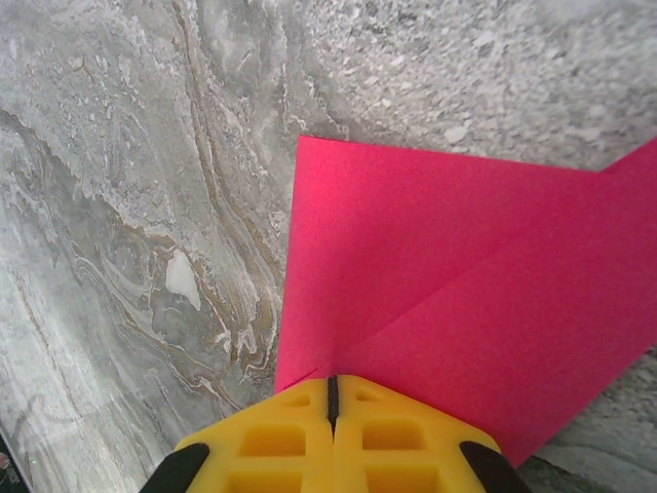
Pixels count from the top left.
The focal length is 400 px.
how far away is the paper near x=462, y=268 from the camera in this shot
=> 7.0 centimeters
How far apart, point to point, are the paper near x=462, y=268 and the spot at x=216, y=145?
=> 7.7 centimeters
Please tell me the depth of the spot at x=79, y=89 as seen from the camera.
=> 16.5 centimeters
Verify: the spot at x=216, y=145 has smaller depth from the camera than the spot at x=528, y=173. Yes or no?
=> No
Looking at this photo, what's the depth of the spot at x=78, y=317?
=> 21.0 centimeters
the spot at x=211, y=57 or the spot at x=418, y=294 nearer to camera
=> The spot at x=418, y=294
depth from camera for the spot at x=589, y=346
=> 6.0 centimeters
